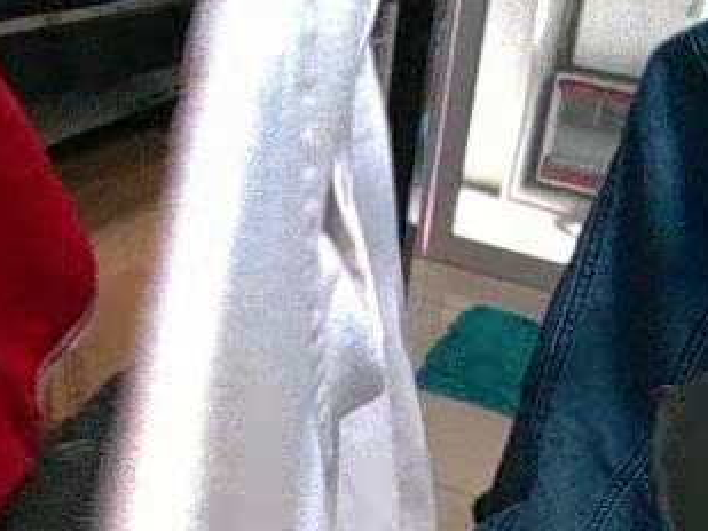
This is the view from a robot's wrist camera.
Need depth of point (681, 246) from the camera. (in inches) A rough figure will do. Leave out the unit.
19
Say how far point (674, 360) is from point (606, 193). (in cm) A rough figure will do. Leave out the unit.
10
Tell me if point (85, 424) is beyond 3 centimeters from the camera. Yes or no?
yes
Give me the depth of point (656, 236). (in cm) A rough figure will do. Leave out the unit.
48
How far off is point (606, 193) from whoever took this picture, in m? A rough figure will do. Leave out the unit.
0.51
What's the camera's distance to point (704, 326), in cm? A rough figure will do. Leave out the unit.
47
